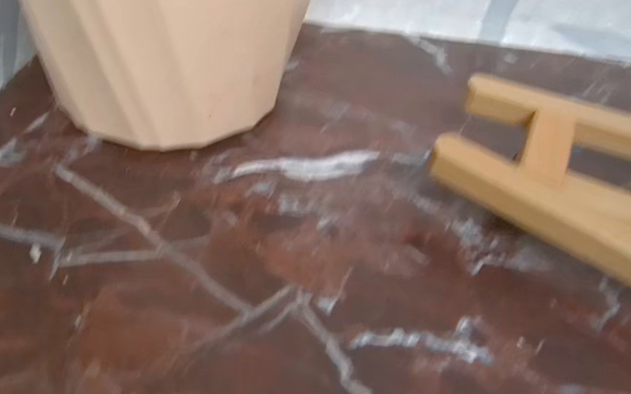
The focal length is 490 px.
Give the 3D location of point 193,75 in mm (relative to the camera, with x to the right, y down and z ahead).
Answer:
(-62, -58, 242)

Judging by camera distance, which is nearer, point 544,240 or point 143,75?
point 143,75

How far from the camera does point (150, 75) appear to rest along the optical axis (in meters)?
0.233

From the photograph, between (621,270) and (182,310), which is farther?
(621,270)

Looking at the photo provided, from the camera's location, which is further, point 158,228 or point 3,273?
point 158,228

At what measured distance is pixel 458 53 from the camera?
0.421m

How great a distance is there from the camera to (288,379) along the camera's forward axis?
192 mm

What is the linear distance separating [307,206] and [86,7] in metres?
0.143

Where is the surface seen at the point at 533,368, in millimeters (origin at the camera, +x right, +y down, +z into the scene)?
(81, 63, 221)

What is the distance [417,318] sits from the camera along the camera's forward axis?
0.227m

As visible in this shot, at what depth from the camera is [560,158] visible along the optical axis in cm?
27.3

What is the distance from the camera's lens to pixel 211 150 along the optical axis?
286 millimetres

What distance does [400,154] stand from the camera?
31.2 centimetres

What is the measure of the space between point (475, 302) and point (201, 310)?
0.121 m

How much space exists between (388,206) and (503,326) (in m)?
0.075

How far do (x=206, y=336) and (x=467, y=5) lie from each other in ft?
1.225

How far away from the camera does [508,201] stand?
253 millimetres

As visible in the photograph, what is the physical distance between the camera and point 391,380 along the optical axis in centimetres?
20.3

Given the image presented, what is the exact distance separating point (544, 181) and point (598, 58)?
0.229 m

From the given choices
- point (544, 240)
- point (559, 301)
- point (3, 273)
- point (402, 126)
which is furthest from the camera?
point (402, 126)

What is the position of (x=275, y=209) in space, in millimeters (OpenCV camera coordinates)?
(-22, 6, 260)

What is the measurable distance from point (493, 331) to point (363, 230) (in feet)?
0.224

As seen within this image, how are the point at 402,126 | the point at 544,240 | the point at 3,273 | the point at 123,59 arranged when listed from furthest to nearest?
the point at 402,126, the point at 544,240, the point at 123,59, the point at 3,273
